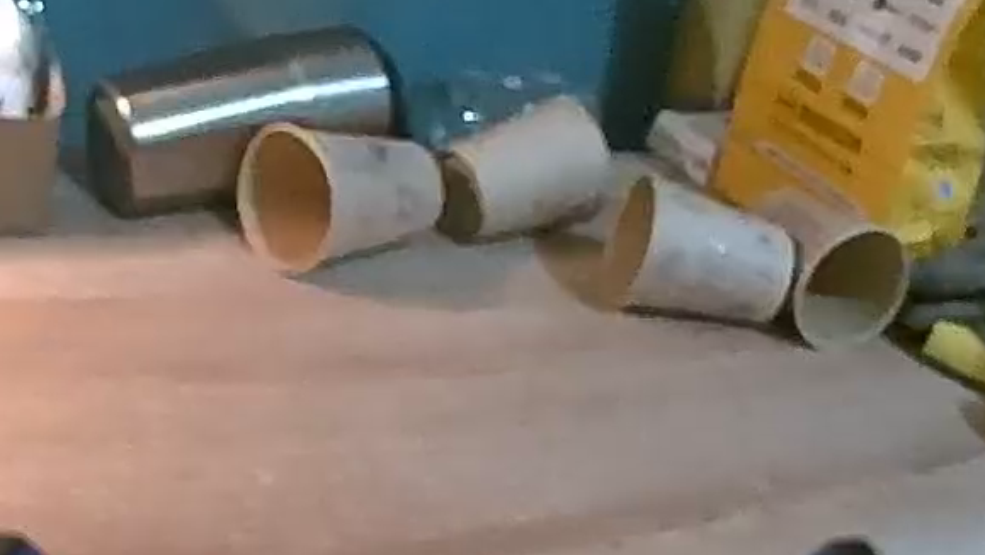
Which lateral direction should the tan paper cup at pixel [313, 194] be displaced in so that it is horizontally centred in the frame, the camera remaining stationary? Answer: right
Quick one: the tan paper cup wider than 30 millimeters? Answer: Yes
